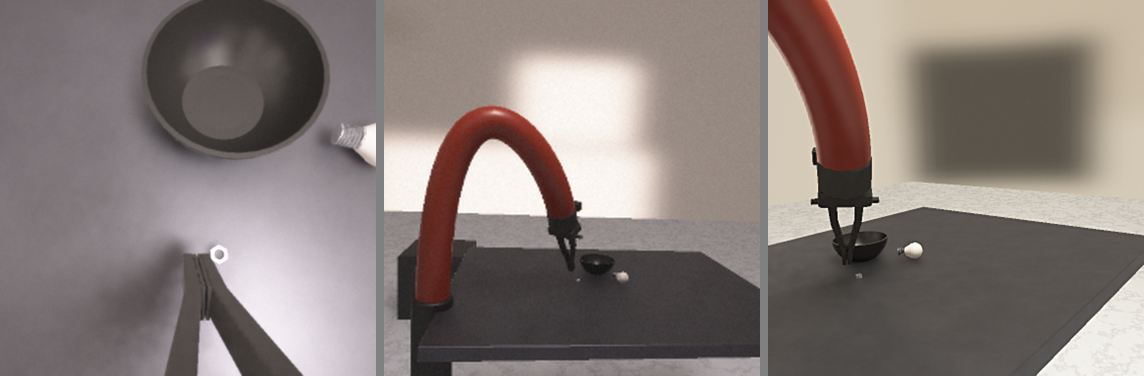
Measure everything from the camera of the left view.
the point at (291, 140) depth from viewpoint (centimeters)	16
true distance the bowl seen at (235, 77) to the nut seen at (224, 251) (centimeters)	12
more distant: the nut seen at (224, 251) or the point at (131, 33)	point at (131, 33)
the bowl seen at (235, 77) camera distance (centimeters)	21
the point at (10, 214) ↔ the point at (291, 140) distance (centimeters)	18
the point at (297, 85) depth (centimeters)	19
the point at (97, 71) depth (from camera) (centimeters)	21
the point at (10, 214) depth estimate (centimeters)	18
